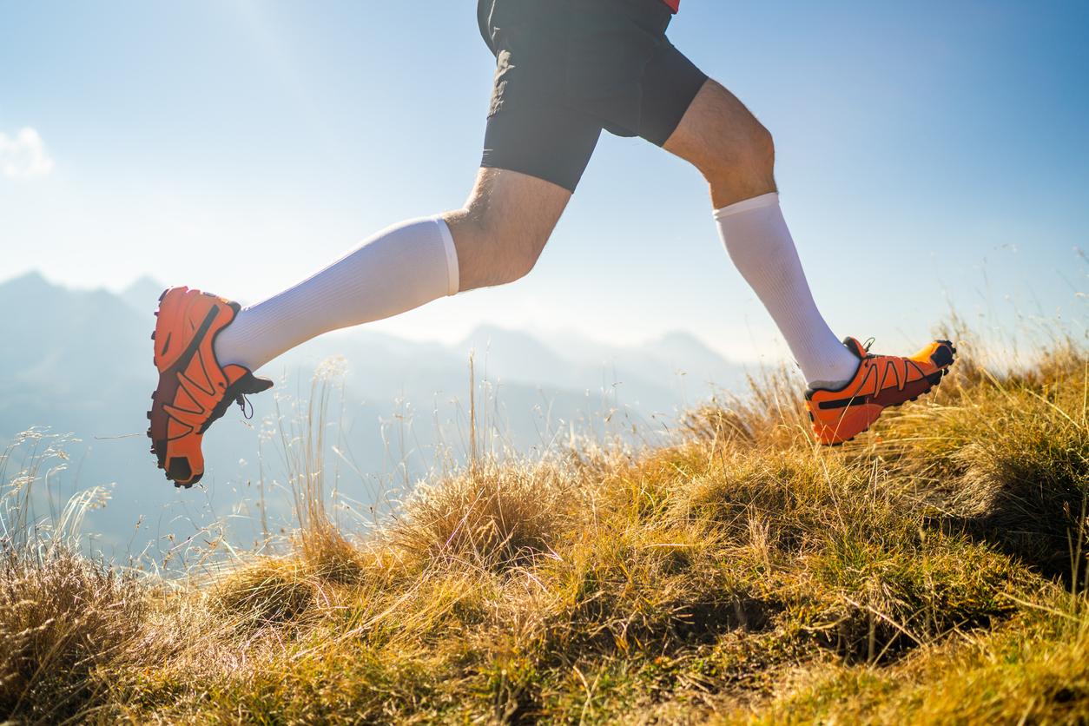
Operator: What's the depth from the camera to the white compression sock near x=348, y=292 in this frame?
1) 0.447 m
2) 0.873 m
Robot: 2
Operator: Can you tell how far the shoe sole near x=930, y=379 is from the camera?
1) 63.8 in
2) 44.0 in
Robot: 2
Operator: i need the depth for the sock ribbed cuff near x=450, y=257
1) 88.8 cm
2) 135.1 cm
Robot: 1
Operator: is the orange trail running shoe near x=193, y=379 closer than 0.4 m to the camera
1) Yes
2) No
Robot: 2
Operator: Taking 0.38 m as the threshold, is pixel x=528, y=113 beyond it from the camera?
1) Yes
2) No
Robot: 1
